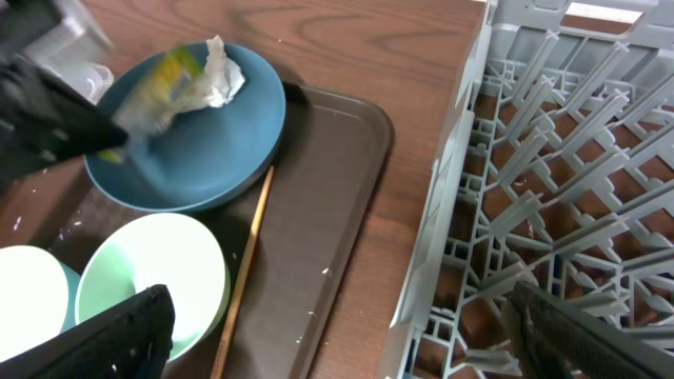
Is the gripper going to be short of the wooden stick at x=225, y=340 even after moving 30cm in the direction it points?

No

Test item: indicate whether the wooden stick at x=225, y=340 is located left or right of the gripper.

left

